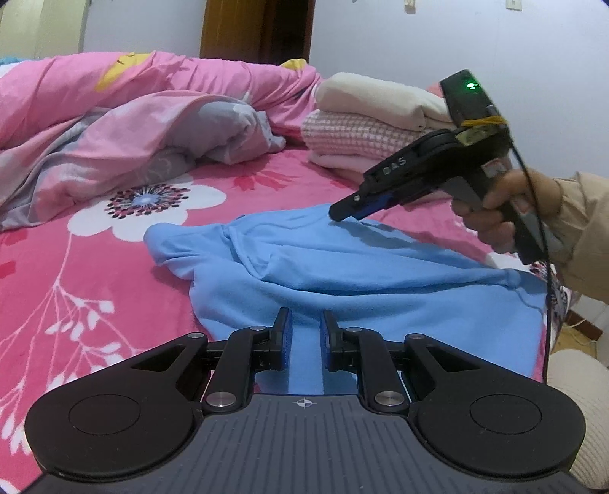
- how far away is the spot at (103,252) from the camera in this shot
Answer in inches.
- 10.3 inches.
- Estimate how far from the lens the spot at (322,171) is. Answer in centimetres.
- Estimated at 60.1 centimetres.
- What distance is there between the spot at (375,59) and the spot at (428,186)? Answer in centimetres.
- Roughly 169.0 centimetres in a straight line.
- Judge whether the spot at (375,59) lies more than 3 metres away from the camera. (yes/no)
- no
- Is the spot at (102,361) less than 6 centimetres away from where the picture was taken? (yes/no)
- no
